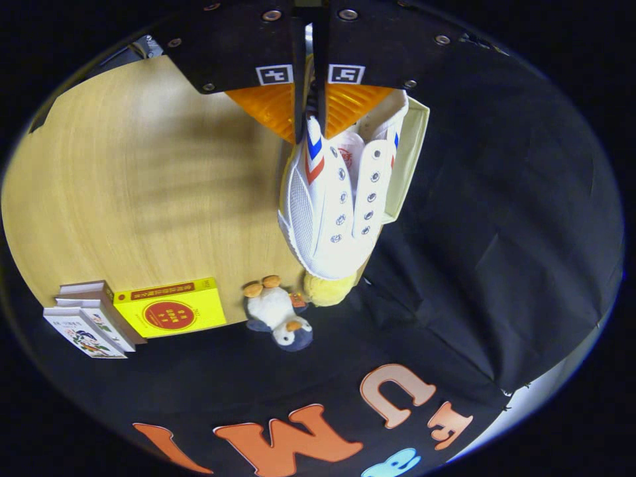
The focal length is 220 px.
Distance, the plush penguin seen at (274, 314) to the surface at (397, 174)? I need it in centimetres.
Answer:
Approx. 46.3 cm
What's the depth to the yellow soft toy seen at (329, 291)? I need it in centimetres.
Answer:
Approx. 57.5 cm
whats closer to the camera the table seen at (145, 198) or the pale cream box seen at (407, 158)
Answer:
The table
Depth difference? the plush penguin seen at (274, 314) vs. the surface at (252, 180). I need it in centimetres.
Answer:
Approx. 12.7 cm
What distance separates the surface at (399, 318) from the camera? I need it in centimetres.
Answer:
Approx. 98.3 cm
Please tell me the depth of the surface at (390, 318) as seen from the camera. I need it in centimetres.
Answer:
Approx. 98.9 cm
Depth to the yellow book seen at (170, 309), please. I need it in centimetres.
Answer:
Approx. 39.8 cm
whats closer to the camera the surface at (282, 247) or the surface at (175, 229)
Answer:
The surface at (175, 229)
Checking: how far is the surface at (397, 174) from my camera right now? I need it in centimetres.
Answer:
Approx. 39.2 cm
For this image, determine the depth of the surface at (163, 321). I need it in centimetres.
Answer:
Approx. 40.7 cm
